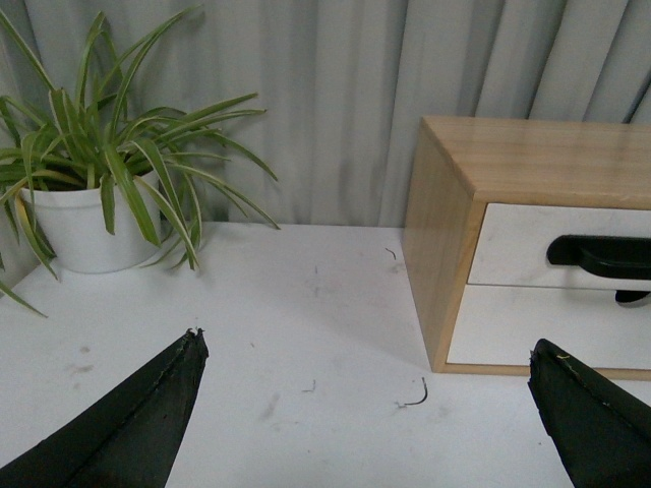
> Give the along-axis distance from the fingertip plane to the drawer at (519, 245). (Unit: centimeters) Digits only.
22.2
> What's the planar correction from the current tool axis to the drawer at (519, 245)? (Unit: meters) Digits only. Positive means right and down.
(0.156, 0.099)
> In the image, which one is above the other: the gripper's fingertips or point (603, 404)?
the gripper's fingertips
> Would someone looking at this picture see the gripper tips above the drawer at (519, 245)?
no
